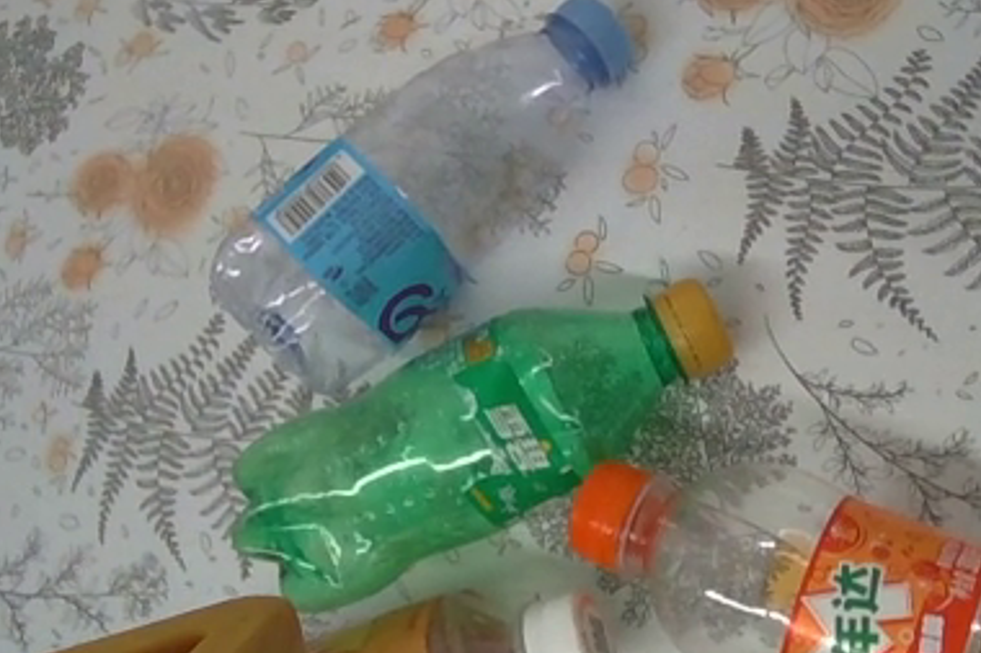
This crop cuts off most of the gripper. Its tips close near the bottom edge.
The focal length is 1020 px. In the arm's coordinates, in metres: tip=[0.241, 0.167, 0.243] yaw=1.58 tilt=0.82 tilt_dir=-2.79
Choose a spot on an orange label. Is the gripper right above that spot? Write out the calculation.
Orange label: pixel (884, 607)
Spot straight below the gripper: (879, 614)
Gap right in the image ≈ 0.001 m
Gap up in the image ≈ 0.002 m
Image right, in the arm's axes = (cos(yaw), sin(yaw)) = (cos(1.58), sin(1.58)) = (-0.009, 1.000)
Image up, in the arm's axes = (-sin(yaw), cos(yaw)) = (-1.000, -0.009)
Move = gap right * image right + gap up * image up = 0.001 * (-0.009, 1.000) + 0.002 * (-1.000, -0.009) = (-0.002, 0.001) m
Goal = tip + move = (0.241, 0.167) + (-0.002, 0.001) = (0.239, 0.168) m
Length of the move = sqrt((-0.002)^2 + 0.001^2) = 0.002 m
Lined up (within 0.02 m)? 0.002 < 0.02, so yes
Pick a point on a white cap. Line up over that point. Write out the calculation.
White cap: pixel (564, 628)
Spot straight below the gripper: (879, 614)
Gap right in the image ≈ -0.090 m
Gap up in the image ≈ -0.004 m
Image right, in the arm's axes = (cos(yaw), sin(yaw)) = (cos(1.58), sin(1.58)) = (-0.009, 1.000)
Image up, in the arm's axes = (-sin(yaw), cos(yaw)) = (-1.000, -0.009)
Move = gap right * image right + gap up * image up = -0.090 * (-0.009, 1.000) + (-0.004) * (-1.000, -0.009) = (0.005, -0.090) m
Goal = tip + move = (0.241, 0.167) + (0.005, -0.090) = (0.246, 0.077) m
Length of the move = sqrt(0.005^2 + (-0.090)^2) = 0.090 m
Lined up before the move (within 0.02 m)? 0.090 >= 0.02, so no
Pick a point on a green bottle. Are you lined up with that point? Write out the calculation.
Green bottle: pixel (494, 421)
Spot straight below the gripper: (879, 614)
Gap right in the image ≈ -0.108 m
Gap up in the image ≈ 0.054 m
Image right, in the arm's axes = (cos(yaw), sin(yaw)) = (cos(1.58), sin(1.58)) = (-0.009, 1.000)
Image up, in the arm's axes = (-sin(yaw), cos(yaw)) = (-1.000, -0.009)
Move = gap right * image right + gap up * image up = -0.108 * (-0.009, 1.000) + 0.054 * (-1.000, -0.009) = (-0.053, -0.108) m
Goal = tip + move = (0.241, 0.167) + (-0.053, -0.108) = (0.188, 0.059) m
Length of the move = sqrt((-0.053)^2 + (-0.108)^2) = 0.120 m
Lined up (within 0.02 m)? 0.120 >= 0.02, so no
